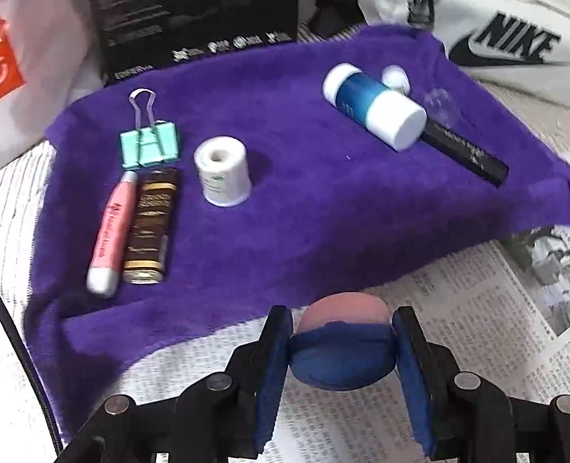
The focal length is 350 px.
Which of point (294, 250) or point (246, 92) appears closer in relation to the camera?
point (294, 250)

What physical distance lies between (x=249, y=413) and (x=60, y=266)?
0.14m

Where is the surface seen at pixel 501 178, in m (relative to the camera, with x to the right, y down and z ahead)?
(0.147, -0.037, 0.202)

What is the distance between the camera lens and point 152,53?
0.30 m

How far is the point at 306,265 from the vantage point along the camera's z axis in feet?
0.48

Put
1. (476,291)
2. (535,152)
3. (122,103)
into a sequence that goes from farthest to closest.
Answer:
(122,103)
(535,152)
(476,291)

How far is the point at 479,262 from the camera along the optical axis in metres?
0.18

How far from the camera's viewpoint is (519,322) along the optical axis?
0.16 meters

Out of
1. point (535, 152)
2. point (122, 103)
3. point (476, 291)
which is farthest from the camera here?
point (122, 103)

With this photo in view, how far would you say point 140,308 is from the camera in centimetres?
13.7

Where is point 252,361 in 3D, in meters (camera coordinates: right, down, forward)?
(-0.010, 0.034, 0.088)

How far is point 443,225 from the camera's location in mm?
155

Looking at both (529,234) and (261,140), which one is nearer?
(529,234)

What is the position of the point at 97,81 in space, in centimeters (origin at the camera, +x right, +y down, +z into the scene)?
(-20.3, -15.1, 29.9)

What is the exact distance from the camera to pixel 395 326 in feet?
0.34

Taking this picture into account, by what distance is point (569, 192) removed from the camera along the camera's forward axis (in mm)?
171

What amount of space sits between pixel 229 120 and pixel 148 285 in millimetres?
142

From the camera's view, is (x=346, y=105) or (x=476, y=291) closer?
(x=476, y=291)

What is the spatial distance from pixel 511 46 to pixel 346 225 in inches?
10.36

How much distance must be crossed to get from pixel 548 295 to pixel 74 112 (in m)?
0.37

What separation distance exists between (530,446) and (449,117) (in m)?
0.25

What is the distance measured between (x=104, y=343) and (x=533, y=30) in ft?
1.36

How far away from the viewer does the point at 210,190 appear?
0.20 m
